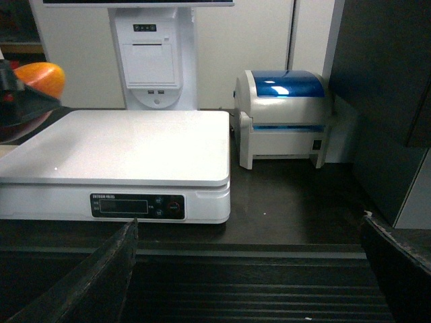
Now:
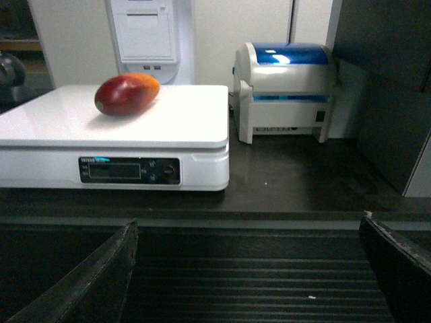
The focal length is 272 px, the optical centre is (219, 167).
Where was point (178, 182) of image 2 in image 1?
[182, 217]
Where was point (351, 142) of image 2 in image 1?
[346, 167]
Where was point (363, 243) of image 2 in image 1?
on the gripper
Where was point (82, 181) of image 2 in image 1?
[93, 215]
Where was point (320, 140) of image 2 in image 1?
[317, 166]
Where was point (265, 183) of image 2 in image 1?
[264, 213]
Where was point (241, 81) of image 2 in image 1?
[241, 112]
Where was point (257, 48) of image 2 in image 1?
[256, 78]
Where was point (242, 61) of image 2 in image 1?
[243, 92]
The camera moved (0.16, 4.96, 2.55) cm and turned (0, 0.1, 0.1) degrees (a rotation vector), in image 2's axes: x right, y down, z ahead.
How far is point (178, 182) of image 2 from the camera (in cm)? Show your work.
Same point in image 1: (182, 217)
Lens distortion: small
Without the rotation = (182, 217) rotated by (0, -0.1, -0.1) degrees = (182, 217)
Disparity in y = 217 − 182 = 35 px
Pixels from centre = 217 − 167 = 50 px
Depth = (focal length × move down − pixels from centre × move ahead) ÷ disparity = (272 × 4.96 − 50 × 2.55) ÷ 35 = (1349.12 − 127.5) ÷ 35 = 1221.62 ÷ 35 = 34.9 cm
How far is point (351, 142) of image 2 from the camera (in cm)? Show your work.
Same point in image 1: (346, 167)
Lens distortion: small
Without the rotation = (346, 167) rotated by (0, -0.1, -0.1) degrees = (345, 167)
Disparity in y = 167 − 142 = 25 px
Pixels from centre = 167 − 167 = 0 px
Depth = (focal length × move down − pixels from centre × move ahead) ÷ disparity = (272 × 4.96 − 0 × 2.55) ÷ 25 = (1349.12 − 0) ÷ 25 = 1349.12 ÷ 25 = 54.0 cm
